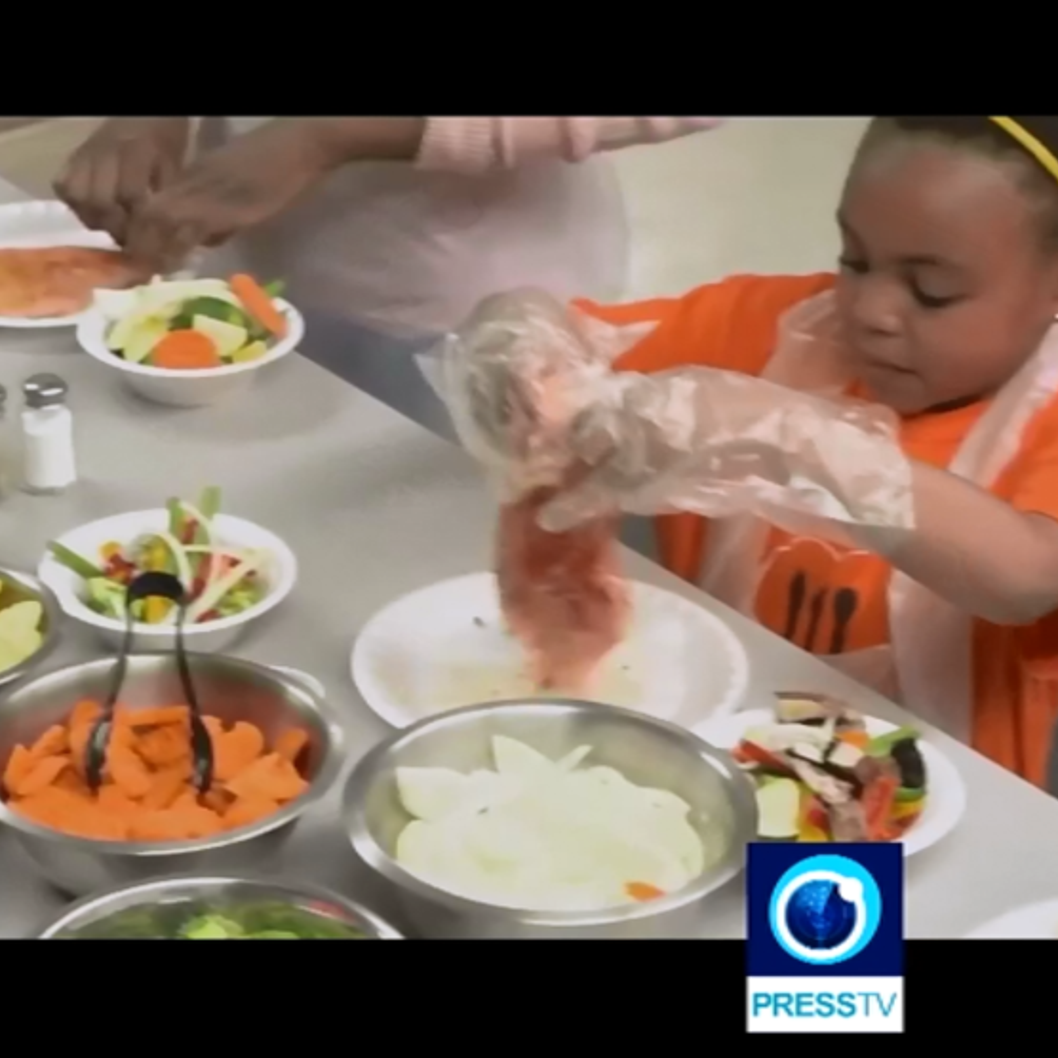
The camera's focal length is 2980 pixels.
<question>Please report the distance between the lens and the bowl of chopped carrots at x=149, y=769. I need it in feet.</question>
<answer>5.4 ft.</answer>
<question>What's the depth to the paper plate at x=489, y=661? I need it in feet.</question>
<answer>The camera is 5.8 ft from the paper plate at x=489, y=661.</answer>
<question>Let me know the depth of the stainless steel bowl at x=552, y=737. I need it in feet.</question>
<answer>5.4 ft or so.</answer>
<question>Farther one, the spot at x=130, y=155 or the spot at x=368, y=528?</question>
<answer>The spot at x=130, y=155 is farther.</answer>
